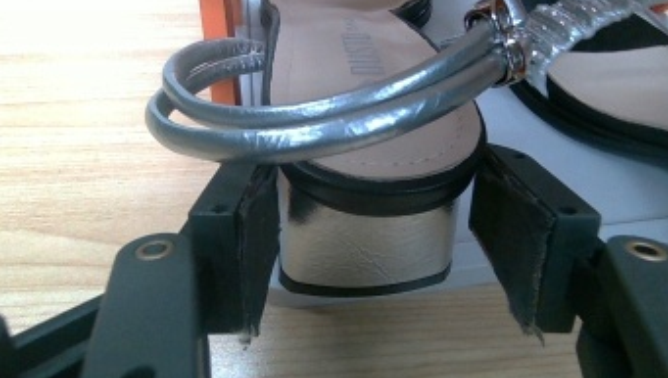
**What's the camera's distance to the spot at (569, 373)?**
roughly 12.5 centimetres

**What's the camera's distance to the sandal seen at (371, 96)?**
roughly 8.3 centimetres

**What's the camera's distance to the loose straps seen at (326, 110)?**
roughly 8.2 centimetres

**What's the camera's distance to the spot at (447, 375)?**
roughly 12.3 centimetres

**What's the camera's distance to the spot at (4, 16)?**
roughly 22.1 centimetres

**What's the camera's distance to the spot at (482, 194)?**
roughly 10.1 centimetres

